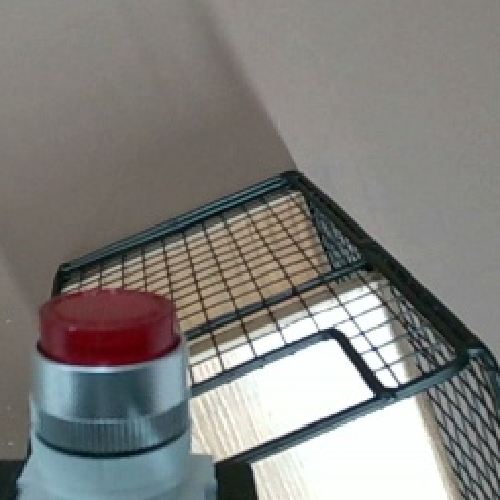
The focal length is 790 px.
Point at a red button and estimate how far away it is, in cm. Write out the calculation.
Pixel: (113, 327)
Edges: (41, 328), (176, 328)
Apparent span = 176 - 41 = 135 px
Actual span ≈ 2.2 cm
Distance from the camera = focal length * actual span / apparent span = 790 * 2.2 / 135 = 12.9 cm
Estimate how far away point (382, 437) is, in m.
0.341
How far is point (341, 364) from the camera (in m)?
0.316
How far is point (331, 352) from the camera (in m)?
0.316
